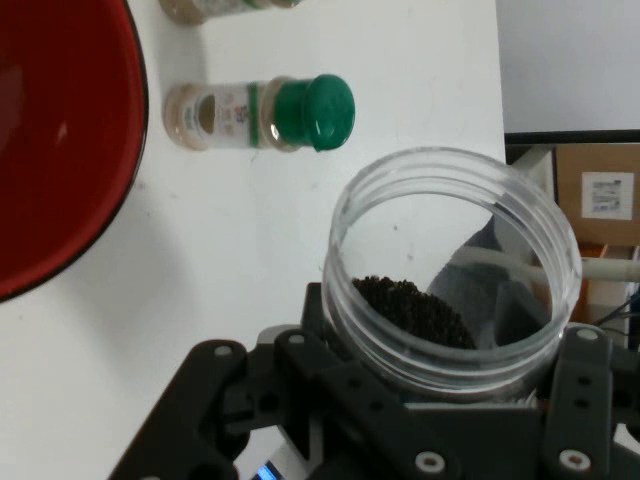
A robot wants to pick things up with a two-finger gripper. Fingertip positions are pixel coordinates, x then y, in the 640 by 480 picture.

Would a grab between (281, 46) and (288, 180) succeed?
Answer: Yes

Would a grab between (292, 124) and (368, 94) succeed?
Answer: No

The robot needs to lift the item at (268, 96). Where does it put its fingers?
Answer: [[282, 54], [290, 173]]

